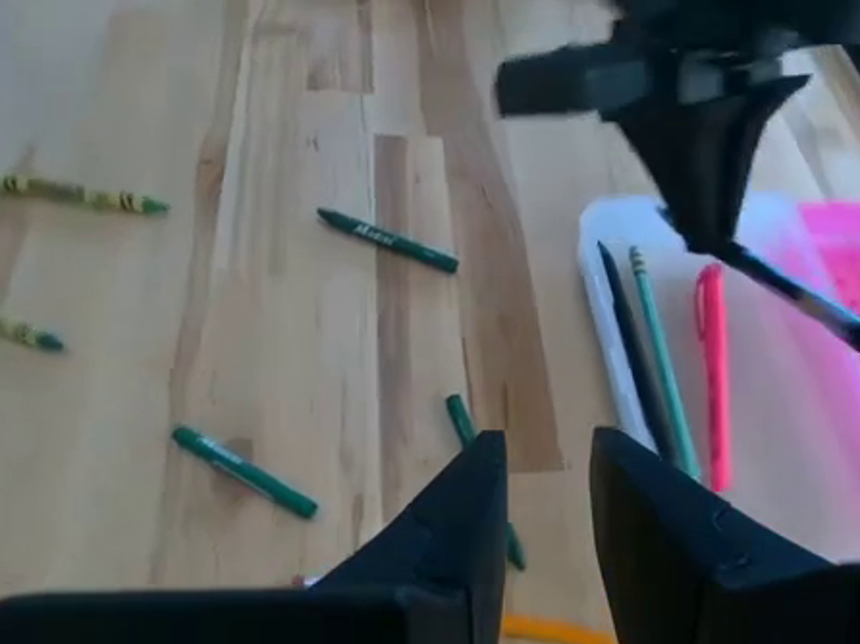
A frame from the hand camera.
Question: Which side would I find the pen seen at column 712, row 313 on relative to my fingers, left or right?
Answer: Looks like right.

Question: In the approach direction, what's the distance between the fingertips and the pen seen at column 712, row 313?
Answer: Estimated 24.3 centimeters.

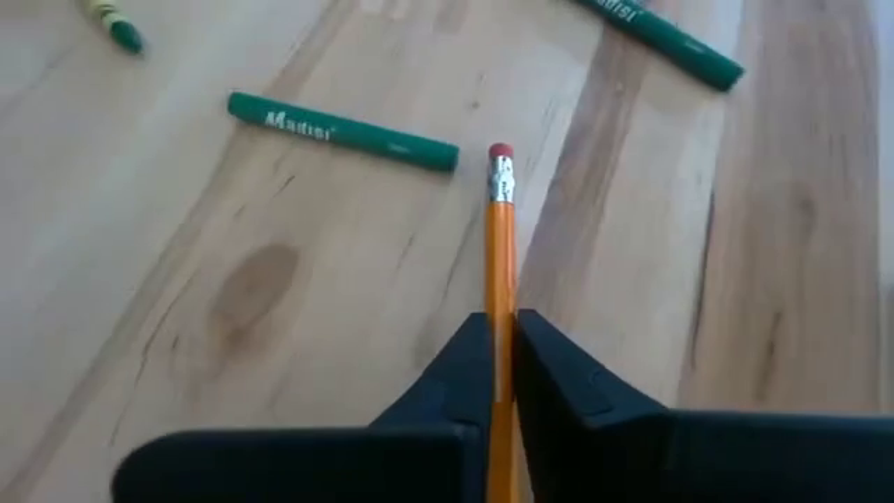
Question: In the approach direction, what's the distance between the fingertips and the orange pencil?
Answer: Estimated 0.9 centimeters.

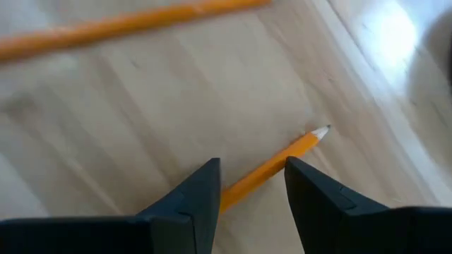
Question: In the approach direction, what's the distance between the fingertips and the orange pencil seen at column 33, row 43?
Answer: Estimated 0.8 centimeters.

